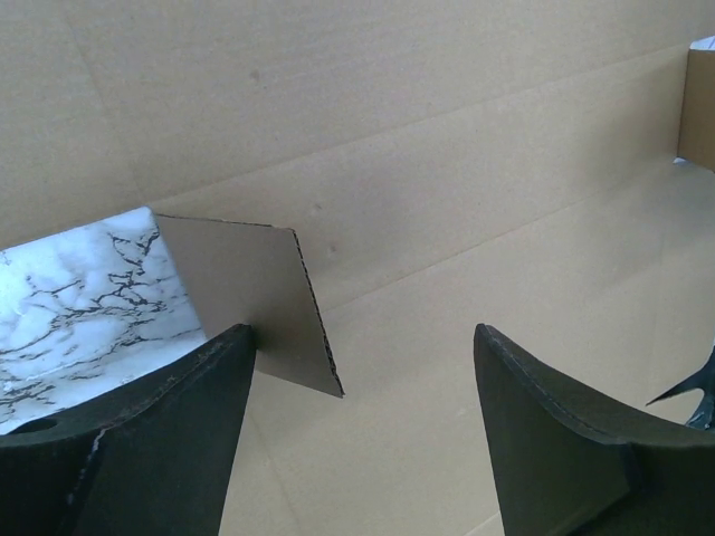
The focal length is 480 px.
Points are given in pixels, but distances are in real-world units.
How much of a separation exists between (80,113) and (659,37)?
240 millimetres

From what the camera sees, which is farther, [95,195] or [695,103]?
[695,103]

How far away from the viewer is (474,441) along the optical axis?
0.260m

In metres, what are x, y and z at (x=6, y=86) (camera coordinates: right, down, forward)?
(-0.087, -0.045, 0.125)

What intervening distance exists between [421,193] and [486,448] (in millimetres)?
160

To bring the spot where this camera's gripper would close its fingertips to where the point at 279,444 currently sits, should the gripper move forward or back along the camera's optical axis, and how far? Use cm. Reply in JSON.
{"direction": "forward", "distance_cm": 5.3}

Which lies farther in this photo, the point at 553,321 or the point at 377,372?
the point at 553,321

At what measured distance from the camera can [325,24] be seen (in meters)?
0.152

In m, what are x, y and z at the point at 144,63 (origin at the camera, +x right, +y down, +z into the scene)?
(-0.058, -0.056, 0.135)

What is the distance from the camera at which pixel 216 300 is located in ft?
0.499

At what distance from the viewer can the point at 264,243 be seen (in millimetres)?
123

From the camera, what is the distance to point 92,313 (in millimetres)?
152

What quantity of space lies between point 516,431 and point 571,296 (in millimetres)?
179

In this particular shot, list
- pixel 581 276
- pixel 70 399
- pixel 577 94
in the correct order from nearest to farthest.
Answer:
pixel 70 399 < pixel 577 94 < pixel 581 276

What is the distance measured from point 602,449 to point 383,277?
0.139 meters

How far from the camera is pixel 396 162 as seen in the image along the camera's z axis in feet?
0.589

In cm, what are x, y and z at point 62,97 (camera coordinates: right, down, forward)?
(-7.7, -4.4, 13.0)

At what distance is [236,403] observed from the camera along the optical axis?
0.422 feet

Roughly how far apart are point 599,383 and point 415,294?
6.77 inches

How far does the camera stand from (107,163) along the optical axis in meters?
0.140

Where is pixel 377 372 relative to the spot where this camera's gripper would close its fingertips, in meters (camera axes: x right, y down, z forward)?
(0.007, 0.025, 0.063)

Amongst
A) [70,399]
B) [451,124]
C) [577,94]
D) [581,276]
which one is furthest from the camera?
[581,276]

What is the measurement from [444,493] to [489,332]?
0.556 ft

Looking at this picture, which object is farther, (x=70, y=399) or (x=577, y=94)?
(x=577, y=94)

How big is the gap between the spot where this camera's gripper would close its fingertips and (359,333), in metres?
0.051

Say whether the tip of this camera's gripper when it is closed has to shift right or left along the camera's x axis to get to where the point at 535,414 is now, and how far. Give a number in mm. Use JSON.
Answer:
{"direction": "right", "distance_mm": 31}

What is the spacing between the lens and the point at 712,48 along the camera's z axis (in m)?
0.237
